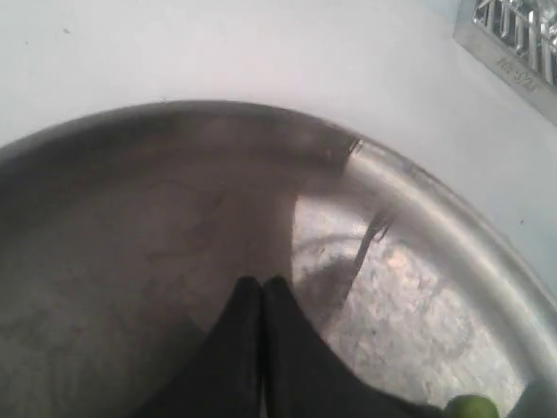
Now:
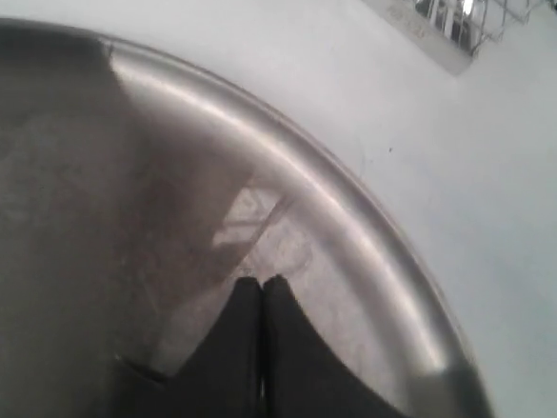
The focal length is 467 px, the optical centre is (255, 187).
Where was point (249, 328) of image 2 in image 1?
on the gripper
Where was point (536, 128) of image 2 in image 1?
out of view
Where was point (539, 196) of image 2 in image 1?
out of view
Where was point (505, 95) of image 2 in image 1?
out of view
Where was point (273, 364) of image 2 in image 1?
on the gripper
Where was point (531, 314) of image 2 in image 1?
out of view
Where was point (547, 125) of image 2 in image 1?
out of view
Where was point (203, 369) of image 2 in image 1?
on the gripper
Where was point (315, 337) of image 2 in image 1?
on the gripper
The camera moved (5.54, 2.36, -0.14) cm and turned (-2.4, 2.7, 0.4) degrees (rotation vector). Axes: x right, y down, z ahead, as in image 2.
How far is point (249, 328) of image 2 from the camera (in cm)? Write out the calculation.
In image 1: it moves with the camera, so can't triangulate
Estimated depth ≈ 9.0 cm
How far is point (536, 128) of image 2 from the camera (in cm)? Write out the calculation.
In image 1: out of view, so can't triangulate
Estimated depth ≈ 32.2 cm
